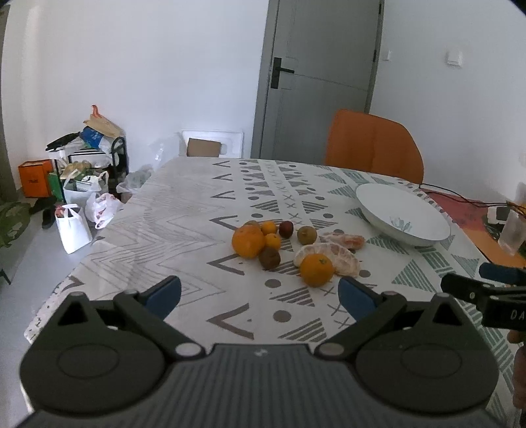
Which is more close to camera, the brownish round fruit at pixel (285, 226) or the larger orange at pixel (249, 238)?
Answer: The larger orange sits closer.
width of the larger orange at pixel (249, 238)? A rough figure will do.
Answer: That'd be about 0.04 meters.
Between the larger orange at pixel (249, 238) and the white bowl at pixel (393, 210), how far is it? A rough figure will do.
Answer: It comes to 0.33 meters.
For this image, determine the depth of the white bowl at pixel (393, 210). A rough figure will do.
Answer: That's 0.46 meters.
